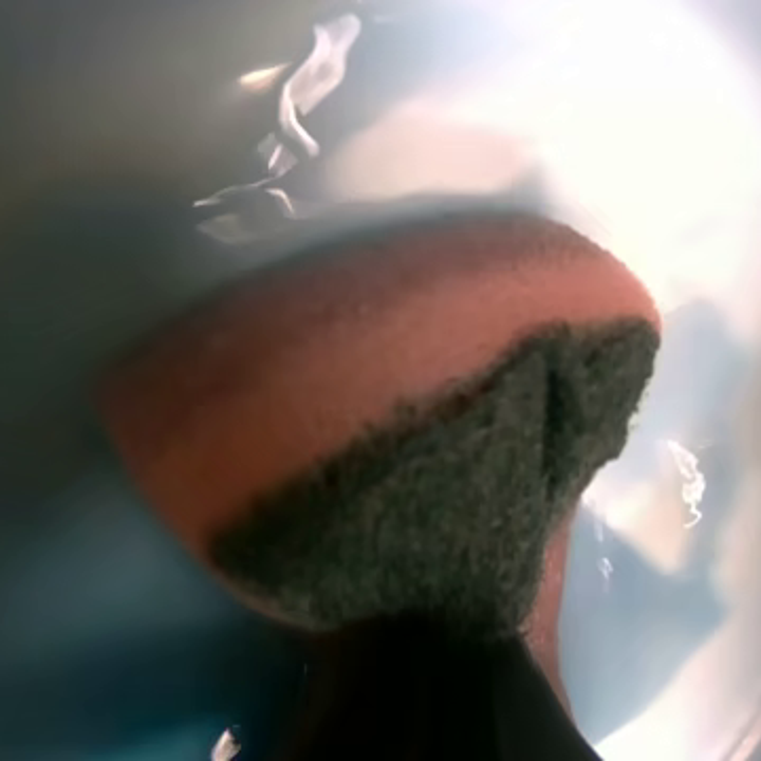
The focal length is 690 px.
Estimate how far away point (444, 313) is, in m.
0.082
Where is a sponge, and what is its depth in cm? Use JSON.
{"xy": [366, 421], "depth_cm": 7.8}
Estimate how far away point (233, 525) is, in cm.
7.7
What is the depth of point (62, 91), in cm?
6.5
